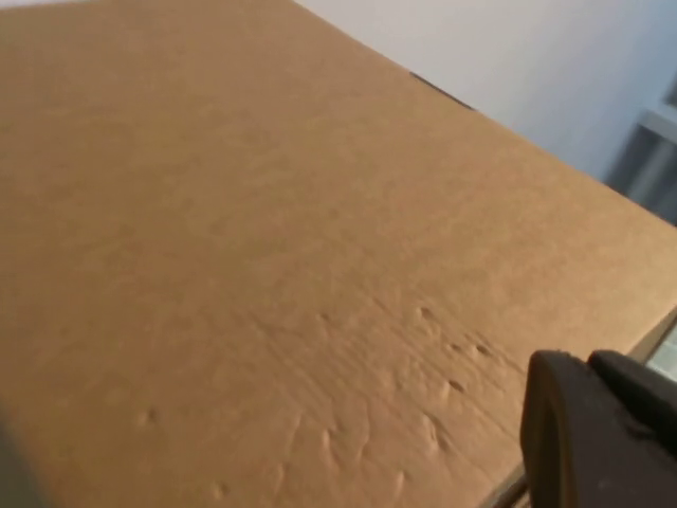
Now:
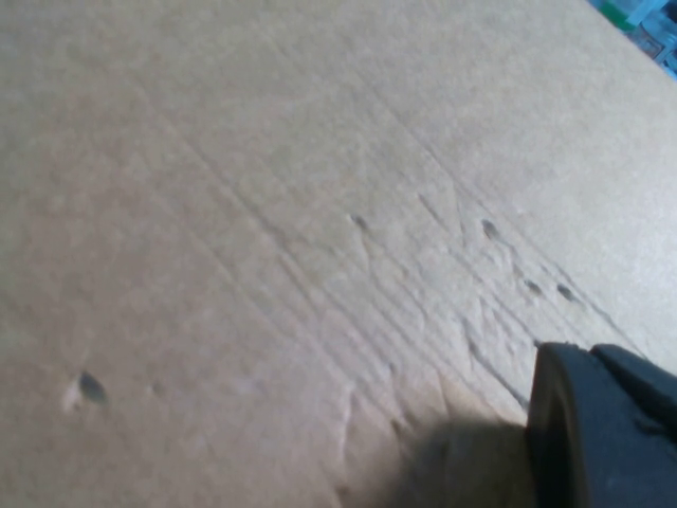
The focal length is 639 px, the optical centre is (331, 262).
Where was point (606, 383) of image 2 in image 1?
on the gripper
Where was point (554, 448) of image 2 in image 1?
on the gripper
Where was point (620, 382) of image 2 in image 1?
on the gripper
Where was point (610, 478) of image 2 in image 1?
on the gripper
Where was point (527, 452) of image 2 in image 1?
on the gripper
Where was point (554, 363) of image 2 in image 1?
on the gripper
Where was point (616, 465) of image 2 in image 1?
on the gripper
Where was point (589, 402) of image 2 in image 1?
on the gripper
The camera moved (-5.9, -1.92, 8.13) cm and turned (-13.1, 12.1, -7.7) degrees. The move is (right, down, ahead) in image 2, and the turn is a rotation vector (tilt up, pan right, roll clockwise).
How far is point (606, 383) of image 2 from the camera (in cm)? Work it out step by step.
Match in image 1: it moves with the camera, so can't triangulate
Estimated depth ~ 9.9 cm
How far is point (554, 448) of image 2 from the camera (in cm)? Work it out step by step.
Match in image 1: it moves with the camera, so can't triangulate
Estimated depth ~ 9.9 cm
